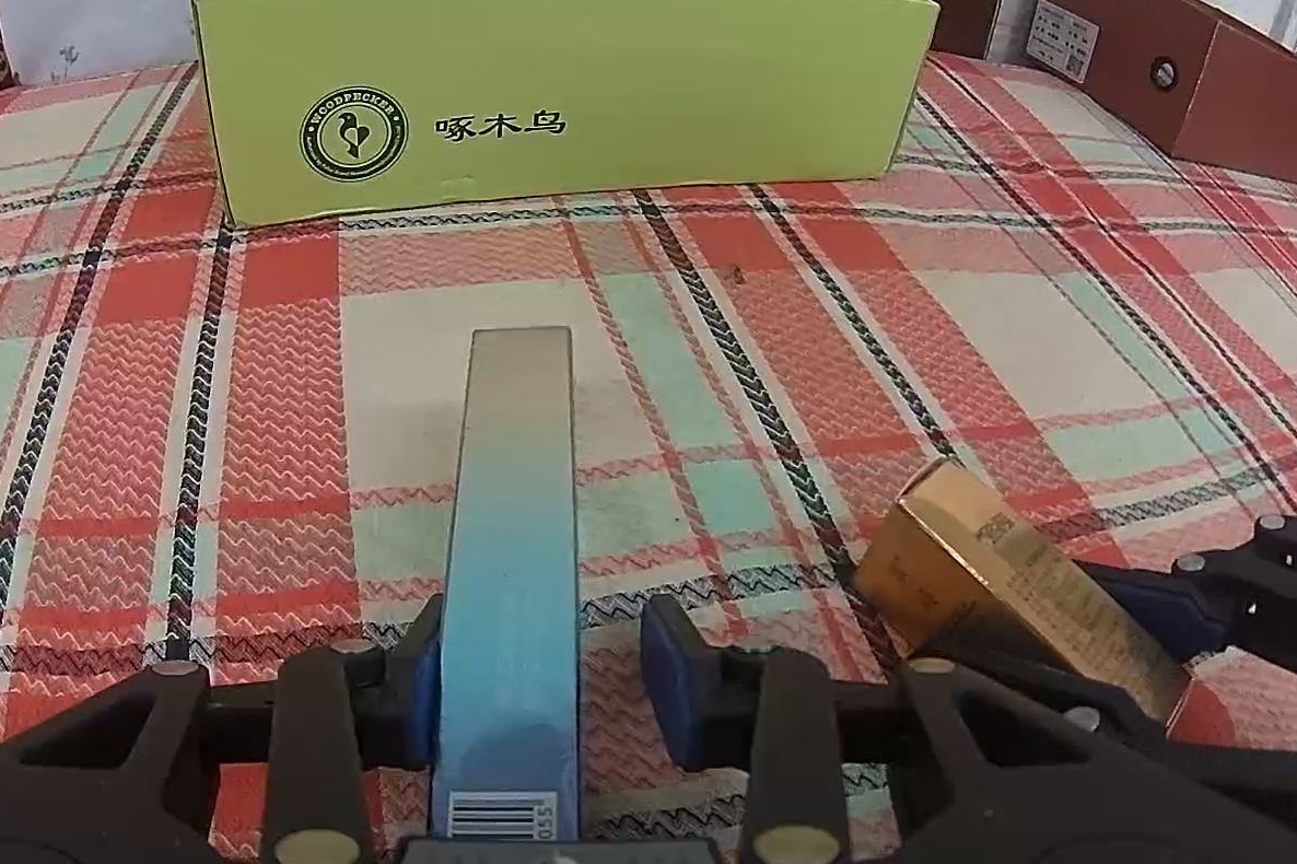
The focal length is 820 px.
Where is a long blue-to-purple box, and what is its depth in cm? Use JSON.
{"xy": [518, 551], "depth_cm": 12.8}
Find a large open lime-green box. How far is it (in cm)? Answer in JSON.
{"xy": [568, 114], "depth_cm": 26.5}
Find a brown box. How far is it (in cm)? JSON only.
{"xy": [1191, 70], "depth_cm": 37.6}
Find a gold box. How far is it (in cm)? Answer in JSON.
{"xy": [1005, 595], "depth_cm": 13.9}
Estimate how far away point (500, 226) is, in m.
0.272
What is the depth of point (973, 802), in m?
0.061
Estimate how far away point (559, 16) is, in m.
0.236
